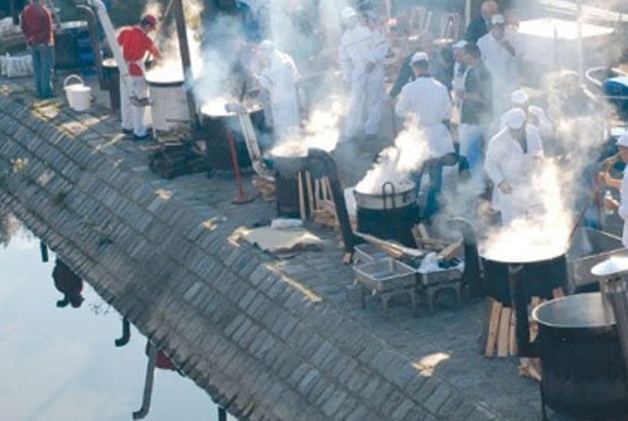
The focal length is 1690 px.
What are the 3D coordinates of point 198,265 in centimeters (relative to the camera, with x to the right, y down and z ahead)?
(-127, 60, 1865)

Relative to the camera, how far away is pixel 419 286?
15004mm

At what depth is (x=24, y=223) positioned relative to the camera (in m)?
24.3

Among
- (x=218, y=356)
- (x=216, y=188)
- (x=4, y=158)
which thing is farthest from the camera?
(x=4, y=158)

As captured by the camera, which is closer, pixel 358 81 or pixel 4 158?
pixel 358 81

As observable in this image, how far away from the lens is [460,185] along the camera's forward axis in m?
18.5

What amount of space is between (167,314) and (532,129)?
5.32 metres

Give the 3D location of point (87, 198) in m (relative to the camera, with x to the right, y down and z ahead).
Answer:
(-3.01, -0.16, 22.58)

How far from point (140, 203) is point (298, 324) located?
556 centimetres

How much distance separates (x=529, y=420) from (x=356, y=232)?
4.60m

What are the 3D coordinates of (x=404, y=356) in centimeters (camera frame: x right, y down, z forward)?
(75, 122, 1407)

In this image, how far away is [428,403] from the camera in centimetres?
1325

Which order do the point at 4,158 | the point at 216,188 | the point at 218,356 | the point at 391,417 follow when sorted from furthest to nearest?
the point at 4,158 > the point at 216,188 > the point at 218,356 > the point at 391,417

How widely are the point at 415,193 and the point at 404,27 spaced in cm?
947

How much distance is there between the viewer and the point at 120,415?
17.8 metres

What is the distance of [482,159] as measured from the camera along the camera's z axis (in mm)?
18418

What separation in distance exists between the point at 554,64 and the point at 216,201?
15.5 ft

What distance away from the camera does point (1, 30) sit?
102 feet

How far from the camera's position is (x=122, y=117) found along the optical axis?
23647 millimetres

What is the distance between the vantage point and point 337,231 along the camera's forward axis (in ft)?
58.4

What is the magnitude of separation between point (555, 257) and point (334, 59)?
1238 centimetres

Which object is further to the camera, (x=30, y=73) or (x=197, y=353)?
(x=30, y=73)

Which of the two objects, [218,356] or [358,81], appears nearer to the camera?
[218,356]
